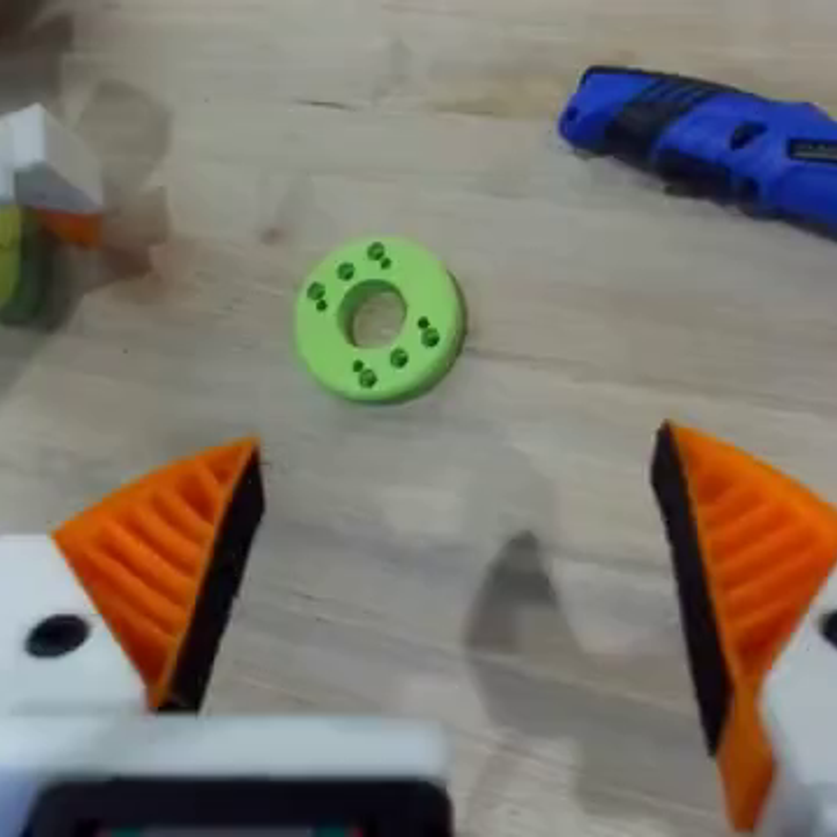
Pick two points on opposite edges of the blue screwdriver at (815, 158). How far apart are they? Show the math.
Physical span: about 4.8 cm
Opposite edges: (795, 222), (828, 118)
Span in pixels = sqrt((828 - 795)^2 + (222 - 118)^2) = 109 px
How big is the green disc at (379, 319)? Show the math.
Physical span: about 9.0 cm
Opposite edges: (296, 319), (463, 319)
Span in pixels = 463 - 296 = 167 px
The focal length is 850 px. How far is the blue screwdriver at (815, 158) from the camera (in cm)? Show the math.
Distance from the camera = focal length * physical span / span in pixels = 850 * 4.8 / 109 = 37.4 cm
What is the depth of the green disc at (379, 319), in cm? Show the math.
Distance from the camera = focal length * physical span / span in pixels = 850 * 9.0 / 167 = 45.8 cm
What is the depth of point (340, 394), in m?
0.441
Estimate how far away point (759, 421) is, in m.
0.405
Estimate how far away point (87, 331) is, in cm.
50.3
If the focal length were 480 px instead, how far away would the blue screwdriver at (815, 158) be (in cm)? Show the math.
Distance from the camera = focal length * physical span / span in pixels = 480 * 4.8 / 109 = 21.1 cm
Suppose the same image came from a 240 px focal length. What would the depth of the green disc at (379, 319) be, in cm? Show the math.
Distance from the camera = focal length * physical span / span in pixels = 240 * 9.0 / 167 = 12.9 cm
